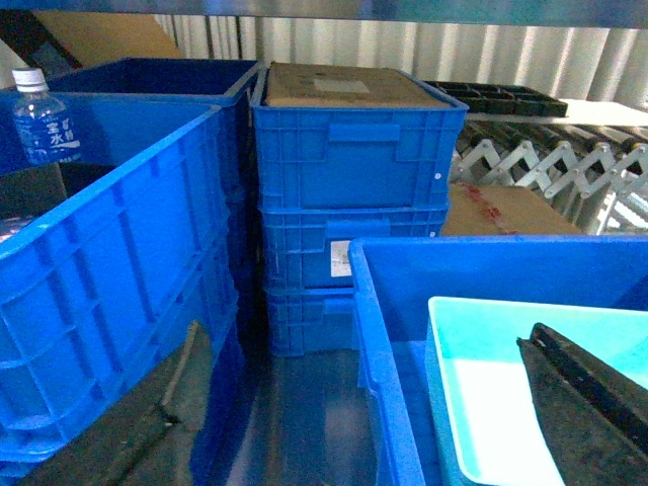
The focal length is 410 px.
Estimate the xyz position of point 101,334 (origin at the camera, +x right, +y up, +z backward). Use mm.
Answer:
(-181, -66, -321)

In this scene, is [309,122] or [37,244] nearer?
[37,244]

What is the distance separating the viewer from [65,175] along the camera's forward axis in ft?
1.35

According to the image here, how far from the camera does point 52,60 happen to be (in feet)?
3.18

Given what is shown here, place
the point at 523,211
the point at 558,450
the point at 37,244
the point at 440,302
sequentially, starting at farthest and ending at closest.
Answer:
the point at 523,211, the point at 440,302, the point at 37,244, the point at 558,450

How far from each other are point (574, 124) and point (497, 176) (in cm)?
34.0

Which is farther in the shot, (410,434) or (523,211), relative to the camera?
(523,211)

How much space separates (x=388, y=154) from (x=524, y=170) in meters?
0.70

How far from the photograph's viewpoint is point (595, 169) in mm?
1176

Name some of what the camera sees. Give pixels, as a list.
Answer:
- water bottle (43,116)

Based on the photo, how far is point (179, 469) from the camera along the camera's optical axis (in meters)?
0.08

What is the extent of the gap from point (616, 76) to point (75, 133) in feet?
6.09

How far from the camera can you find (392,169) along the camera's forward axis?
63.4 centimetres

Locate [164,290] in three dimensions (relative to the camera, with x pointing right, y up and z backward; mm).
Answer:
(-176, -41, -429)

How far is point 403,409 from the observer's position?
0.988 ft

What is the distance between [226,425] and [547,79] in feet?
5.43

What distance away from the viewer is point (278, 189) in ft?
2.05

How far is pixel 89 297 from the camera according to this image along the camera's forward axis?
303mm
